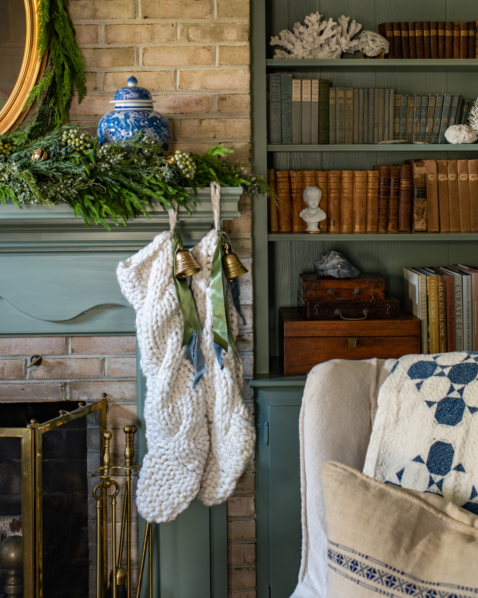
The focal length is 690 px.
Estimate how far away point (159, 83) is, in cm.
185.5
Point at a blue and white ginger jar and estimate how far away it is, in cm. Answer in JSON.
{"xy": [134, 116], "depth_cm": 170.6}
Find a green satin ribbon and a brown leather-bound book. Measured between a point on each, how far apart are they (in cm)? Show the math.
Green satin ribbon: pixel (220, 301), depth ≈ 175.3 cm
Brown leather-bound book: pixel (463, 196), depth ≈ 204.4 cm
Gap in the image plane ≈ 77.4 cm
Depth gap = 204.4 - 175.3 = 29.1 cm
Straight-line distance = sqrt(gap in the image plane^2 + depth gap^2) = sqrt(77.4^2 + 29.1^2) = 82.7 cm
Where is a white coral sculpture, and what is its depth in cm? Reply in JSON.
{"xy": [318, 37], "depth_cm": 203.4}
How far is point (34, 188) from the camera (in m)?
1.64
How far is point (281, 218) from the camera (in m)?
2.04
